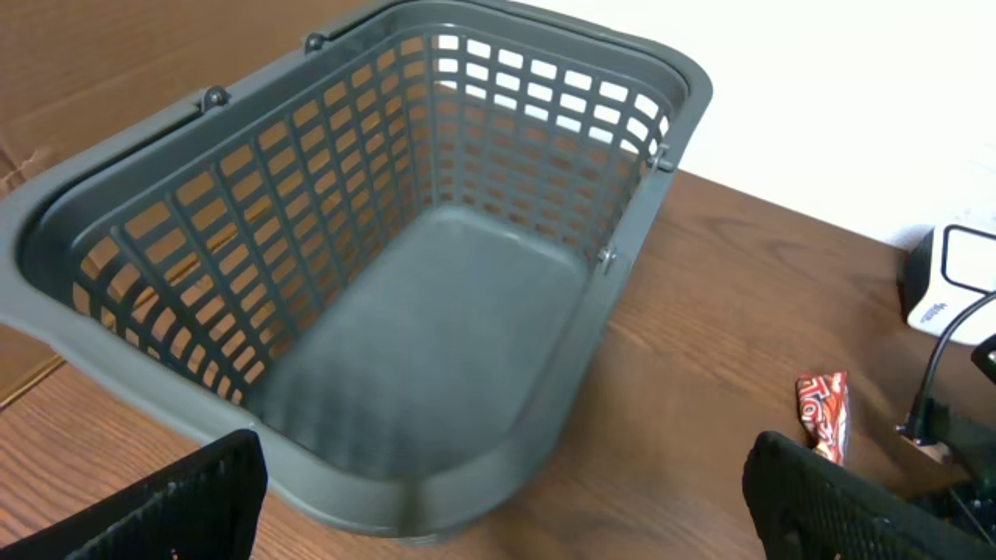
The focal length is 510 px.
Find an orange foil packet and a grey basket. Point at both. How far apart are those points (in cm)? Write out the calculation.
Orange foil packet: pixel (820, 389), depth ≈ 50.3 cm
Grey basket: pixel (344, 241), depth ≈ 51.4 cm
Gap across the image ≈ 50.2 cm
Depth gap = 51.4 - 50.3 = 1.1 cm
Total distance = √(gap across the image² + depth gap²) = √(50.2² + 1.1²) = 50.2 cm
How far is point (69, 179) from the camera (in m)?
0.28
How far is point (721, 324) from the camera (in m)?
0.58
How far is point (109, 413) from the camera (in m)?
0.48
